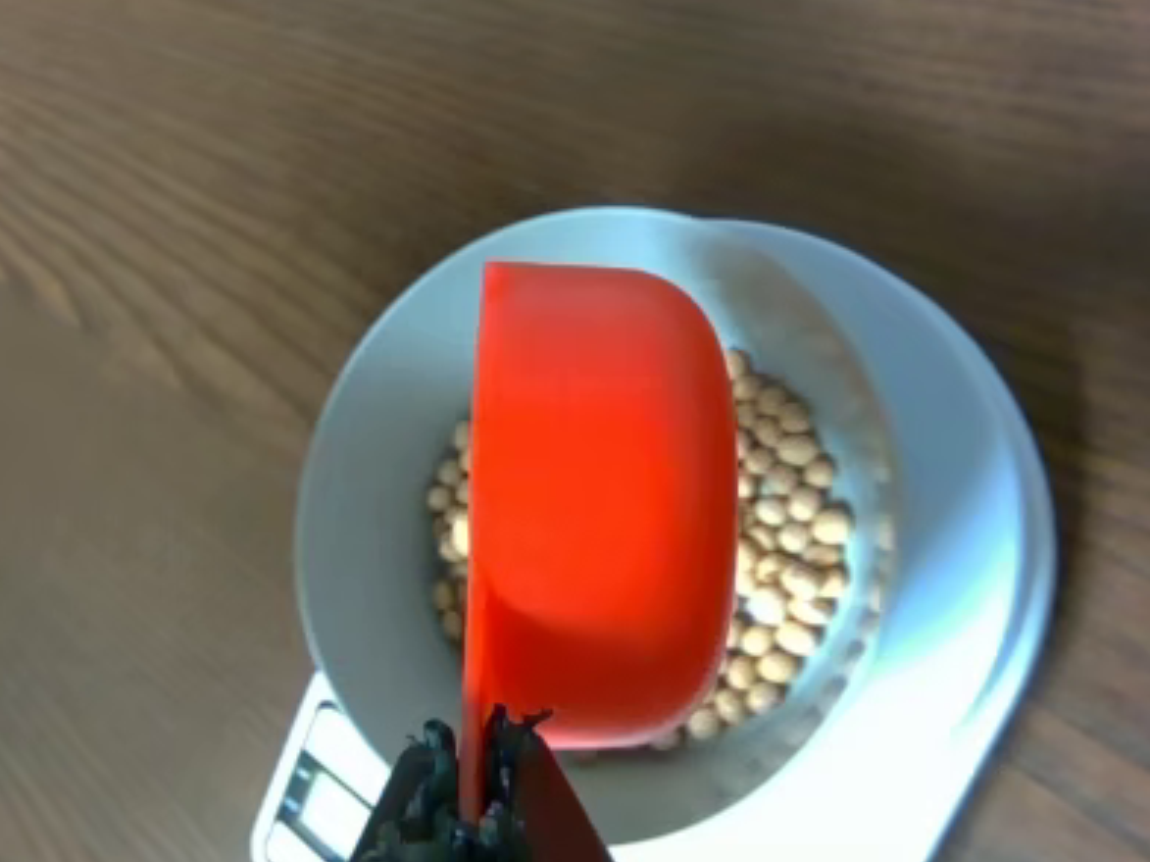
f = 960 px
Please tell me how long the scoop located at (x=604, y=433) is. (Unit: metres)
I'd say 0.062 metres.
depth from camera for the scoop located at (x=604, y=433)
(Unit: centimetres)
About 11.5 centimetres.
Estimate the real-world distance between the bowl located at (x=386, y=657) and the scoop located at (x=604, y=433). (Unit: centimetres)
They're about 11.0 centimetres apart.
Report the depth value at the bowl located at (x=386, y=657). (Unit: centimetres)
That's 21.0 centimetres.
